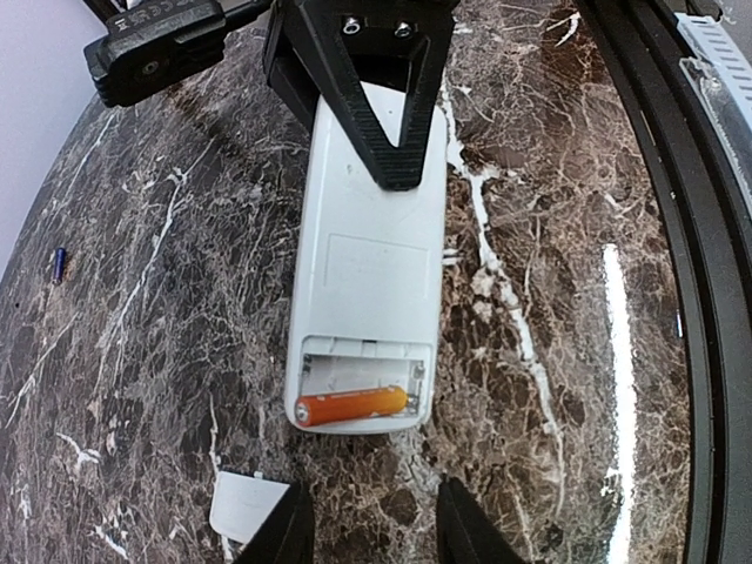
How much reach is still needed along the approach axis to get level with the orange battery seen at (327, 408)? Give it in cm. 3.7 centimeters
Is the dark blue battery seen at (61, 253) on the left or right of the gripper as seen in the photo? left
How far does the orange battery seen at (327, 408) sit to either side of the jaws? Give it in cm. left 1.5 centimeters
By how much should the gripper move forward to bring its tips level with the dark blue battery seen at (61, 253)? Give it in cm. 25.3 centimeters
